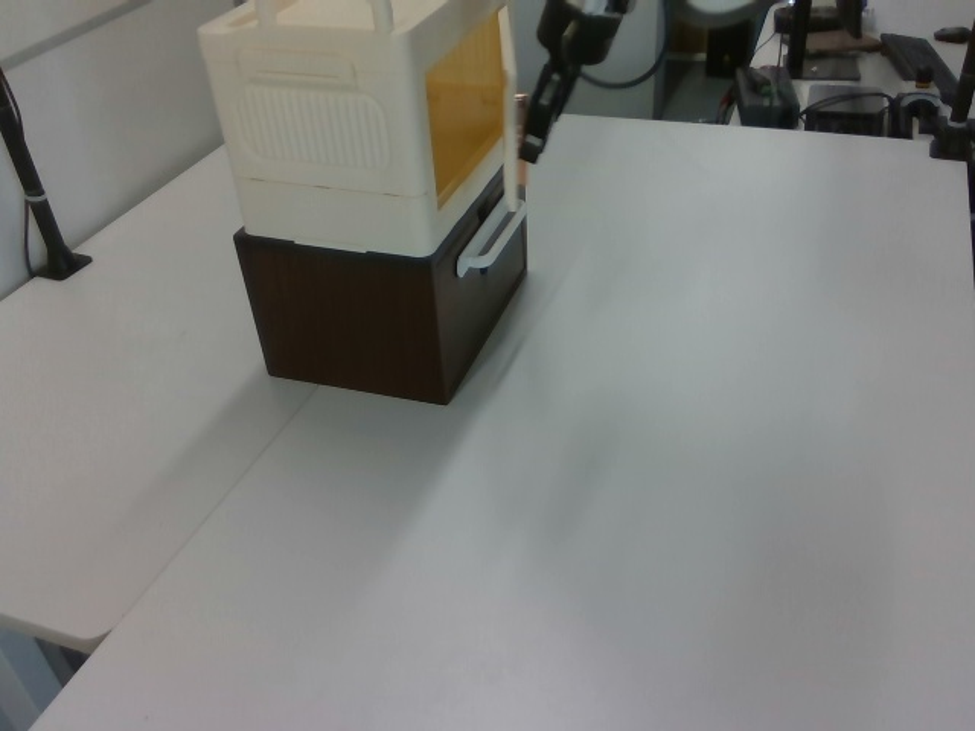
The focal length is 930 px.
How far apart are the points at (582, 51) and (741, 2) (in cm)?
18.8
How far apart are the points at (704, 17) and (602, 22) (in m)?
0.15
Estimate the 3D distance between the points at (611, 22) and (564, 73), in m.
0.07
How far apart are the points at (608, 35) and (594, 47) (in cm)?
1.7
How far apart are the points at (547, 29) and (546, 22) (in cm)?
0.8
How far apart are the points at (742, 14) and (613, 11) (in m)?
0.14
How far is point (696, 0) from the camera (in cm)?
75.1
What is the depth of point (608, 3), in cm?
85.8
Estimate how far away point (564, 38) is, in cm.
89.4
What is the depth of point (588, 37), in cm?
88.9
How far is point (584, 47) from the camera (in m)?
0.90
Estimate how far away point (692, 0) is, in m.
0.75
